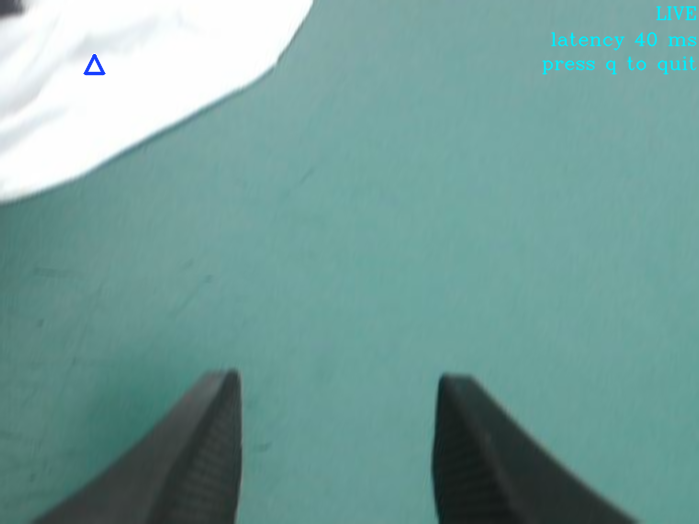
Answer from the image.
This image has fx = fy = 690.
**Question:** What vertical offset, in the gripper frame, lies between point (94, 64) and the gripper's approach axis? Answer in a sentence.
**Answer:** Nudge it 31 mm up.

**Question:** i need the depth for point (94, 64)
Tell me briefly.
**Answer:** Estimated at 362 mm.

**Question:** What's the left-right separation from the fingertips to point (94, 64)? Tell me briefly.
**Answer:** Approximately 126 mm to the left.

